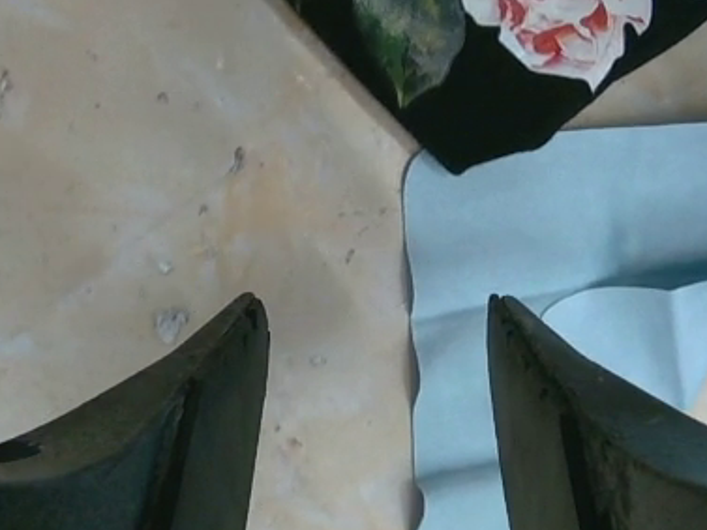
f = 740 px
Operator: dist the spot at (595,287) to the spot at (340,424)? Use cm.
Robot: Around 8.4 cm, point to point.
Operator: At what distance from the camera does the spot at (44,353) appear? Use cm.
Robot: 17.2 cm.
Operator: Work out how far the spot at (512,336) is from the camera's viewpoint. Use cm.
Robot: Maybe 12.3 cm.
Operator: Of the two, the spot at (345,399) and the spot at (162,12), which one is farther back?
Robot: The spot at (345,399) is deeper.
